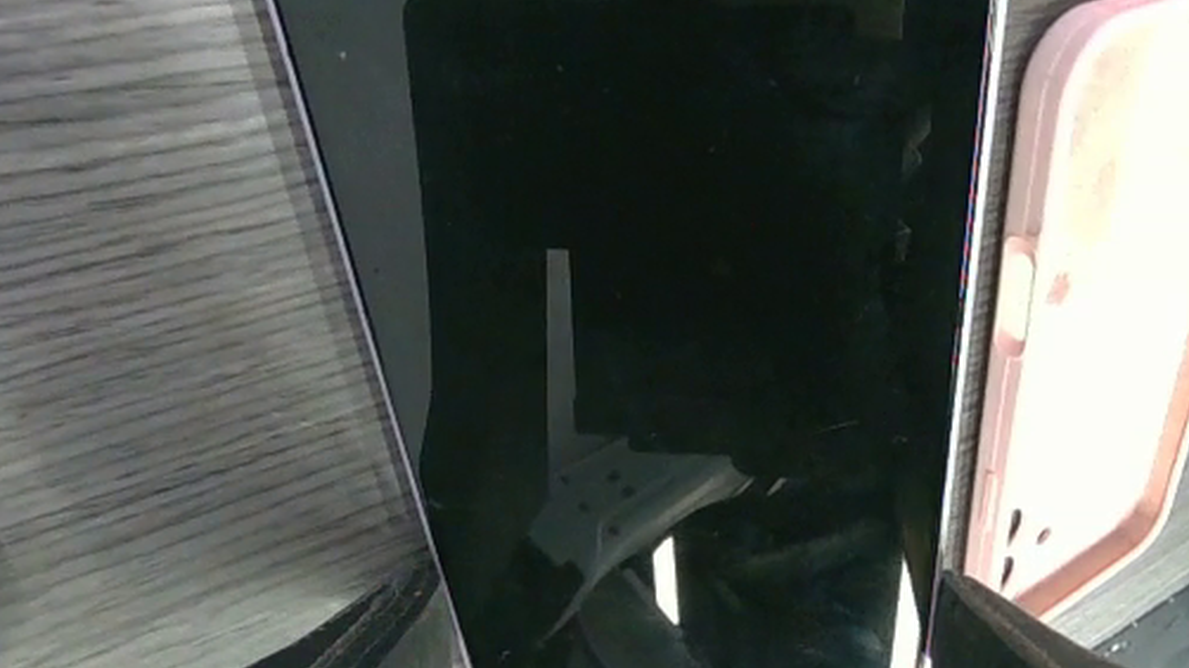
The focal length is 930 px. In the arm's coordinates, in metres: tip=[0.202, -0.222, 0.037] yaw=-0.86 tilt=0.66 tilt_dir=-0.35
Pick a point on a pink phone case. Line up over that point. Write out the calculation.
Pink phone case: pixel (1157, 88)
Spot straight below the gripper: (694, 588)
Error right in the image ≈ 0.129 m
Error up in the image ≈ 0.061 m
Image right, in the arm's axes = (cos(yaw), sin(yaw)) = (cos(-0.86), sin(-0.86)) = (0.652, -0.758)
Image up, in the arm's axes = (-sin(yaw), cos(yaw)) = (0.758, 0.652)
Move = error right × image right + error up × image up = 0.129 × (0.652, -0.758) + 0.061 × (0.758, 0.652) = (0.130, -0.058) m
New position = tip + move = (0.202, -0.222) + (0.130, -0.058) = (0.332, -0.280) m
Distance to move = √(0.130² + (-0.058)²) = 0.142 m
Lined up to begin with (within 0.02 m)? 0.142 ≥ 0.02, so no
